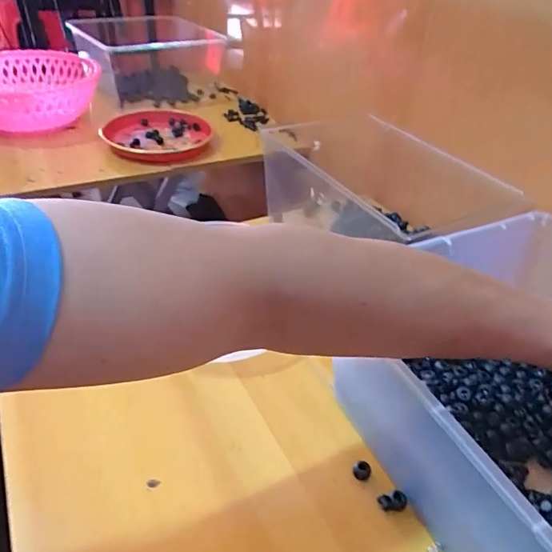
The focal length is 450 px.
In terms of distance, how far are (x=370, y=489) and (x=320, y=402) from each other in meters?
0.101

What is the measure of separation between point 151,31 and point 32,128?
1.981ft

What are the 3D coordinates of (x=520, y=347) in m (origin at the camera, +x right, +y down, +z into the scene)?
(0.159, 0.047, 0.295)

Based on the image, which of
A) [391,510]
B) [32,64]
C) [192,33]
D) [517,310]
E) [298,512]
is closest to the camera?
[517,310]

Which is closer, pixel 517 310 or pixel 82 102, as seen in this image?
pixel 517 310

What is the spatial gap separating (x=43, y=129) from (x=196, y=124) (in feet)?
1.057

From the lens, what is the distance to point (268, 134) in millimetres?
971

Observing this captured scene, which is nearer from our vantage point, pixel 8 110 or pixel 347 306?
pixel 347 306

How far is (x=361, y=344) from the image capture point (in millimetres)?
283

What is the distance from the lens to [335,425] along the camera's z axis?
45.7 cm

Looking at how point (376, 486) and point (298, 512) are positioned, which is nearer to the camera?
point (376, 486)

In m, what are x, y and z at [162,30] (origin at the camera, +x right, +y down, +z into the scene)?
(-0.327, -0.706, 1.301)

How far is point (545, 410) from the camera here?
43.6 centimetres

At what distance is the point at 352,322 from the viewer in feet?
0.863

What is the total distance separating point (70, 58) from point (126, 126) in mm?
231

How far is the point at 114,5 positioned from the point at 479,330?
83.33 inches

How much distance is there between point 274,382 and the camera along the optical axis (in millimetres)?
475

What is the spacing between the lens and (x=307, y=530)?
17.82 inches

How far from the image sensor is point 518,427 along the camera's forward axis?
433 mm

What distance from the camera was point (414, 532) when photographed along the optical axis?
365mm

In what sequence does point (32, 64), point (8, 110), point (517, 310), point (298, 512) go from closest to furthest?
1. point (517, 310)
2. point (298, 512)
3. point (8, 110)
4. point (32, 64)

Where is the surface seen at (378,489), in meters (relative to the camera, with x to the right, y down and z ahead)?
(0.088, 0.183, 0.388)

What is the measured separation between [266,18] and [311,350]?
2.431 metres
